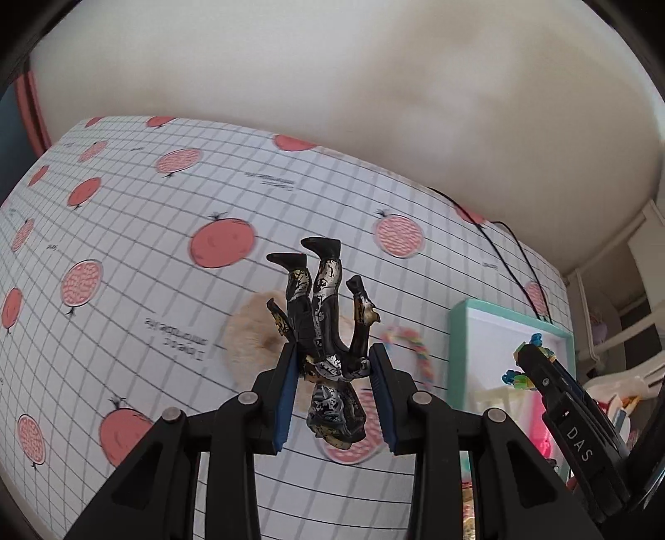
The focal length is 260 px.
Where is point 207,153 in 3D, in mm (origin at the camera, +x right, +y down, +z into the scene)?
(-179, -190, 302)

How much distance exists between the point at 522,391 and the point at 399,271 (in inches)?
8.55

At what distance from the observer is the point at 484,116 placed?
0.275 metres

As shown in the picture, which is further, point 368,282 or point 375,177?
point 375,177

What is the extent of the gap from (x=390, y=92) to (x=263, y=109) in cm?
22.9

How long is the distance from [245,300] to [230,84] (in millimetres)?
420

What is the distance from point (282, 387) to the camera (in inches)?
3.18

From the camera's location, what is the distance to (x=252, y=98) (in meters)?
0.359

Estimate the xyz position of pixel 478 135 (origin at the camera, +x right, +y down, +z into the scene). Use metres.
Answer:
(0.236, -0.240, 0.305)

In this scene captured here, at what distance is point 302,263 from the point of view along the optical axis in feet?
0.386

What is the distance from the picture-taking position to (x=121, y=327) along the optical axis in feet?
0.582

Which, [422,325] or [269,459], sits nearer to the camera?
[269,459]

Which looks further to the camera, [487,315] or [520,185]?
[520,185]

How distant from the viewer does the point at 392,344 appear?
0.747ft

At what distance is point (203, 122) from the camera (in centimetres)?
33.9

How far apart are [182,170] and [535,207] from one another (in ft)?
1.961

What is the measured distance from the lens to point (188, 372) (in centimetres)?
17.9
